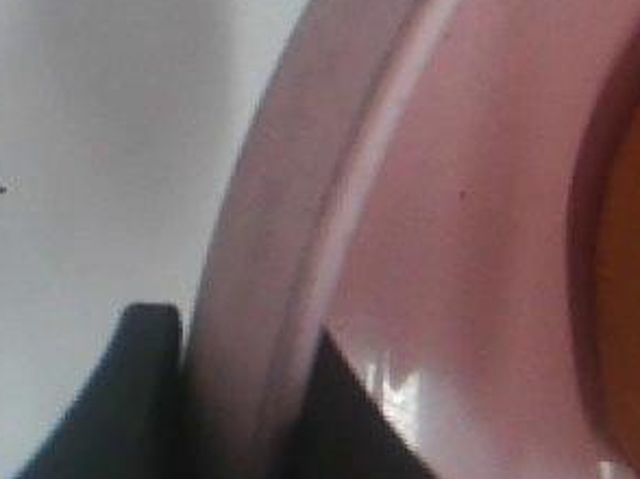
Please determine how far apart the spot at [614, 66] and the pink plate at [475, 166] are. A rough figure will do.
Answer: 3 cm
Say whether the spot at [162, 35] is located less than 29 cm from the camera that shot this.
Answer: yes
ok so the spot at [386, 253] and the spot at [7, 310], which one is further away from the camera in this shot
Answer: the spot at [7, 310]
